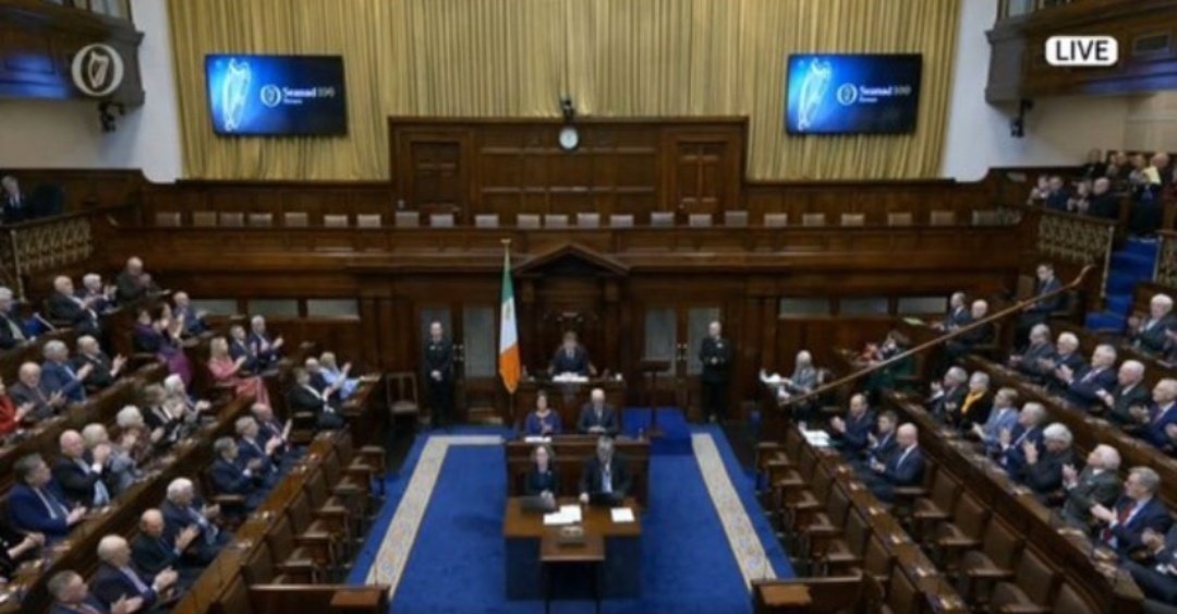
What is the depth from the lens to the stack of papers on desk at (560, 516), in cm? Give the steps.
Opposite edges: (543, 517), (582, 513)
Real size parallel to the image plane ~ 36.1 cm
Size in pixels = sqrt((582 - 543)**2 + (517 - 513)**2) = 39 px
Focal length ~ 840 px
Depth = focal length * real size / size in pixels = 840 * 36.1 / 39 = 777.5 cm
